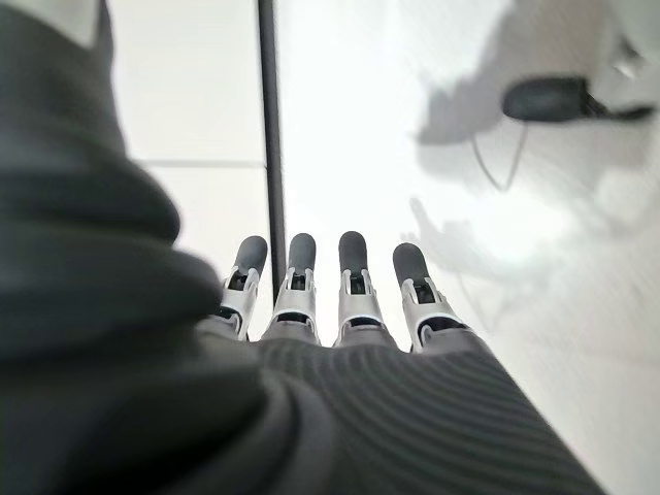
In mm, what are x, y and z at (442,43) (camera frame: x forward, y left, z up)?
(501, -227, 334)

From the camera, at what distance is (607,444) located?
483 mm

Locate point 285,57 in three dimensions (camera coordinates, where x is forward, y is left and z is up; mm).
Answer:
(622, 38, 387)

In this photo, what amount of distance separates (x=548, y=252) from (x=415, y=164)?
253 millimetres

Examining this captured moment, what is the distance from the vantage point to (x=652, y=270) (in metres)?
0.43

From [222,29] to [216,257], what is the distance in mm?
365

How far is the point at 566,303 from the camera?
18.97 inches

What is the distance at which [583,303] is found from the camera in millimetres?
471

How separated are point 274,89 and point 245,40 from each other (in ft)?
0.32

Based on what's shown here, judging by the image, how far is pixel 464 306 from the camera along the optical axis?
1.823ft

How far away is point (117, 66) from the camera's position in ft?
1.19

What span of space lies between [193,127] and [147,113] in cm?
7.1

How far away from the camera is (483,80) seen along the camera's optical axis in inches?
19.04

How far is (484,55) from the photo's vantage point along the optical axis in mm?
477

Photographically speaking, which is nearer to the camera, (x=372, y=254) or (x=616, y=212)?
(x=616, y=212)

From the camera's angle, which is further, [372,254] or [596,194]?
[372,254]

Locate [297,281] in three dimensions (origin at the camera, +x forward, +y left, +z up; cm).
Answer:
(11.2, 0.2, -1.2)

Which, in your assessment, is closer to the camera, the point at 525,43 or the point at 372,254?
the point at 525,43

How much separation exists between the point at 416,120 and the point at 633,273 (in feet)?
1.32

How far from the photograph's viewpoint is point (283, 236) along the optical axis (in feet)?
2.23

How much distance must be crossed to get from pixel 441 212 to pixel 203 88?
17.56 inches
